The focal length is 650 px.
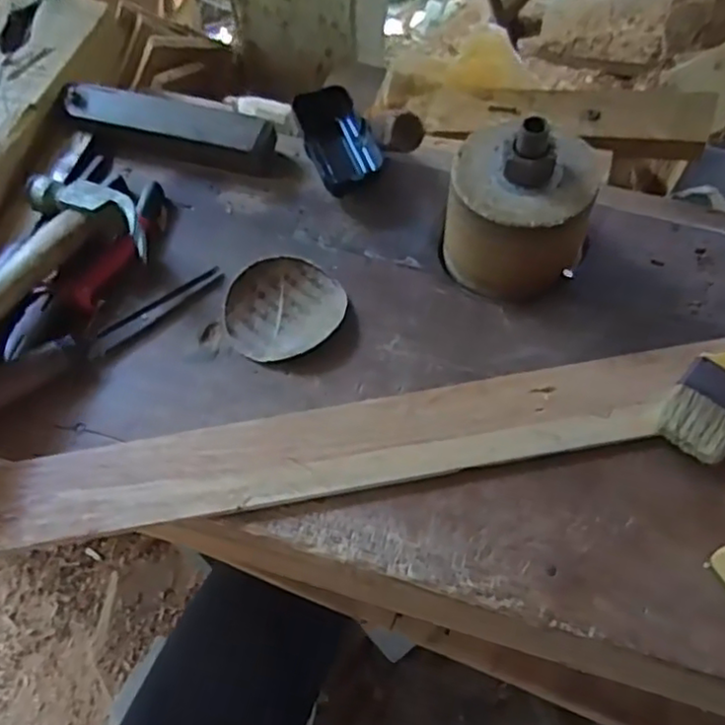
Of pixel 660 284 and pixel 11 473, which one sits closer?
pixel 11 473

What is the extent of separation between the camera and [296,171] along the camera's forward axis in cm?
58.8

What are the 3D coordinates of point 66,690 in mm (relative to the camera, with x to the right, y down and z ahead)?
(-504, 559, 1040)

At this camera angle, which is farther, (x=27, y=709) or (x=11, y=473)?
(x=27, y=709)

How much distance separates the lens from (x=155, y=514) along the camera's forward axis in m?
0.414

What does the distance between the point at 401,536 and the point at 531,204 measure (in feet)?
0.778

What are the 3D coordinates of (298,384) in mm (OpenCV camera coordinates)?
(-46, 18, 470)

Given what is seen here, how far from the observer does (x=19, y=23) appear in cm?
64.8

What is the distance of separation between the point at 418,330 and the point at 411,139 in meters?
0.140

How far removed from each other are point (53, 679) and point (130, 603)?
0.178m

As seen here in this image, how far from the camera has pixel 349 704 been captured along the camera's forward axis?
1.000 m

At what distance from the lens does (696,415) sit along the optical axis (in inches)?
16.84

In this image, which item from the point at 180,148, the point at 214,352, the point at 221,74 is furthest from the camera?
the point at 221,74

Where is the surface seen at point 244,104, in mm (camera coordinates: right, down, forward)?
(-106, -226, 629)

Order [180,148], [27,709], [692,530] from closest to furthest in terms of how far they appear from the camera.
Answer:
[692,530], [180,148], [27,709]

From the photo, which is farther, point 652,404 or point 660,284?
point 660,284

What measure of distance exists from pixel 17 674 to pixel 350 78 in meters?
1.075

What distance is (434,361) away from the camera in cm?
47.9

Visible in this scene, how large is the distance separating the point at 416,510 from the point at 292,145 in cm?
34.9

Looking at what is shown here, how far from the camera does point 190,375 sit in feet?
1.581

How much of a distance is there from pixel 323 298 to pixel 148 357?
13.7 cm

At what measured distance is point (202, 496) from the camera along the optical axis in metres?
0.419

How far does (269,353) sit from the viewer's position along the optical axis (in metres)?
0.481
